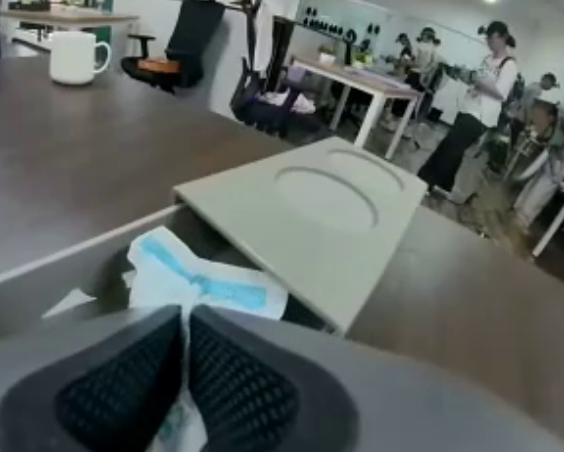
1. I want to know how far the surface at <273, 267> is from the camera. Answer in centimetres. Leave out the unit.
14.4
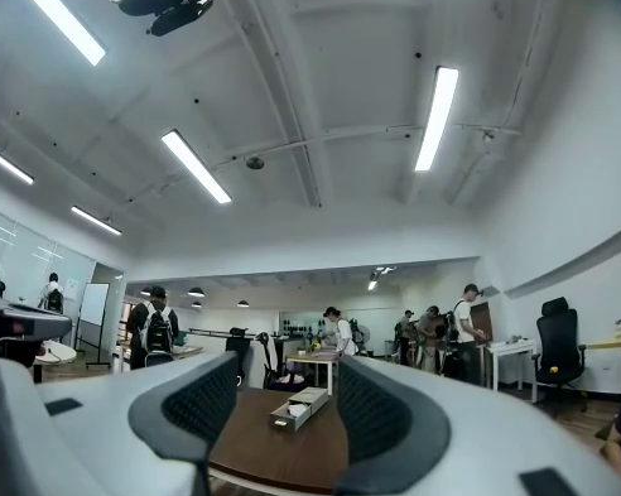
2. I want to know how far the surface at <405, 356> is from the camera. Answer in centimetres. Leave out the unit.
478.2
